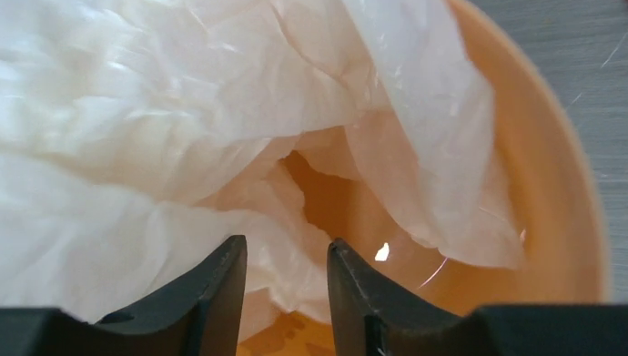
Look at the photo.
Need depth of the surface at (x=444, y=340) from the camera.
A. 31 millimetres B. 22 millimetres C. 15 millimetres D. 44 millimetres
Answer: D
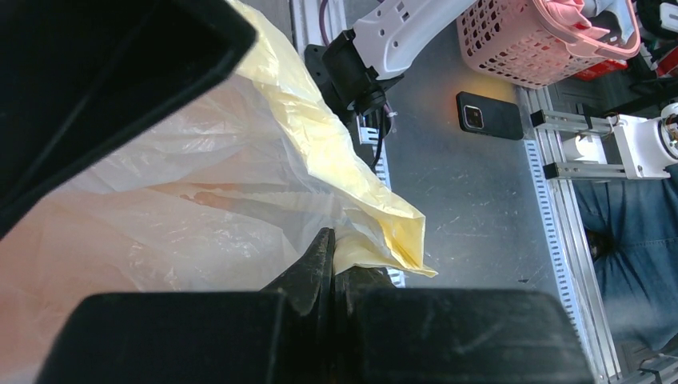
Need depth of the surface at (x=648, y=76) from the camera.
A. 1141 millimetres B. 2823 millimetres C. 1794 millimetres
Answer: B
